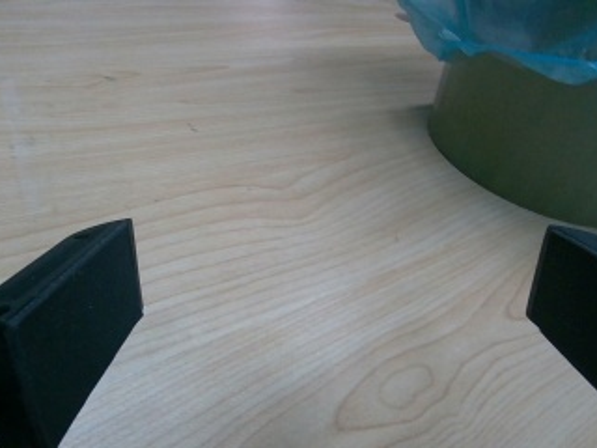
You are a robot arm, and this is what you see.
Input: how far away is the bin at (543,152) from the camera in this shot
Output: The distance between the lens and the bin at (543,152) is 22.5 centimeters.
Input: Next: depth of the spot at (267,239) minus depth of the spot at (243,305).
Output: Taking the spot at (243,305) as the reference, the spot at (267,239) is farther away by 3.0 centimeters.
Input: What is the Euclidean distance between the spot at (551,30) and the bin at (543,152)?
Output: As the crow flies, the spot at (551,30) to the bin at (543,152) is 6.2 centimeters.
